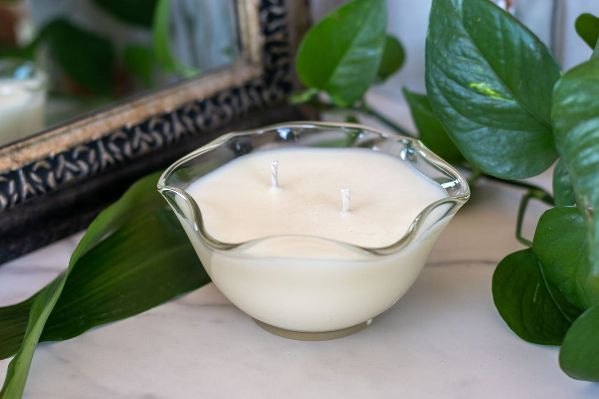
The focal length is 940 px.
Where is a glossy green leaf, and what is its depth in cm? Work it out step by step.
Position in the image: (527, 299)
Opposite edges: (504, 257), (550, 344)
Span in pixels = √((550 − 504)² + (344 − 257)²) = 98 px
Real span ≈ 4.5 cm
Depth = focal length × real span / span in pixels = 940 × 4.5 / 98 = 43.2 cm
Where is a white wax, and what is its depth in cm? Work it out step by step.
Position in the image: (314, 196)
Opposite edges: (192, 196), (445, 194)
Span in pixels = √((445 − 192)² + (196 − 194)²) = 253 px
Real span ≈ 11.7 cm
Depth = focal length × real span / span in pixels = 940 × 11.7 / 253 = 43.5 cm
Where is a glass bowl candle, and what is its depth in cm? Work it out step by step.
Position in the image: (314, 220)
Opposite edges: (180, 220), (448, 220)
Span in pixels = 448 − 180 = 268 px
Real span ≈ 11.8 cm
Depth = focal length × real span / span in pixels = 940 × 11.8 / 268 = 41.4 cm
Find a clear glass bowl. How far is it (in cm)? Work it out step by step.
Position in the image: (309, 275)
Opposite edges: (187, 232), (433, 241)
Span in pixels = √((433 − 187)² + (241 − 232)²) = 246 px
Real span ≈ 10.5 cm
Depth = focal length × real span / span in pixels = 940 × 10.5 / 246 = 40.1 cm
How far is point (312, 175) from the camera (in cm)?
46.1
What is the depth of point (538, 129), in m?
0.429
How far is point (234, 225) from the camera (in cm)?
41.2
